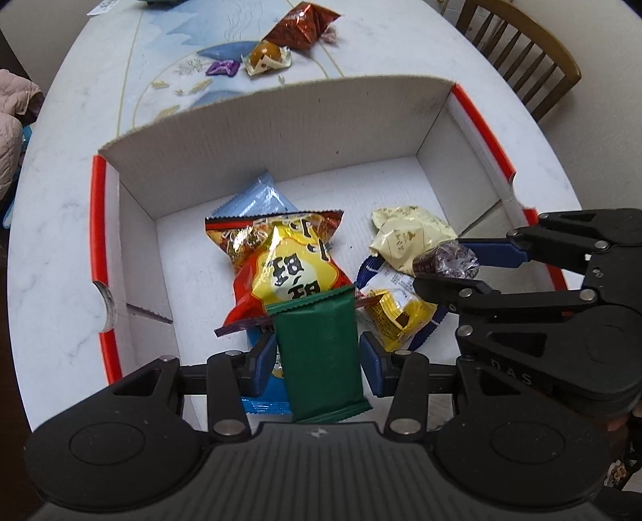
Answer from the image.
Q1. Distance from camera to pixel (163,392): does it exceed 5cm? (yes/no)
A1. Yes

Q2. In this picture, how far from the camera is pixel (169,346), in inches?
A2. 8.1in

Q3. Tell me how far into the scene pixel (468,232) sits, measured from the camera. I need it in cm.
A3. 25.0cm

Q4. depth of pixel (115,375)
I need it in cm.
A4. 11.9cm

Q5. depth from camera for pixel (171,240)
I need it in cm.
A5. 24.9cm

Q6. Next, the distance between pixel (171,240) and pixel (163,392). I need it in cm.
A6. 20.6cm

